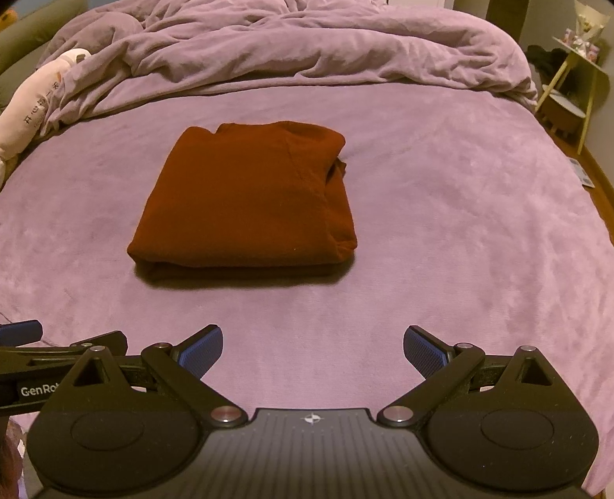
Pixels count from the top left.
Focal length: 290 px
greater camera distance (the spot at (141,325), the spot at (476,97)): The spot at (476,97).
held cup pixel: Not in view.
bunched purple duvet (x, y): (293,47)
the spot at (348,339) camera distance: 25 cm.
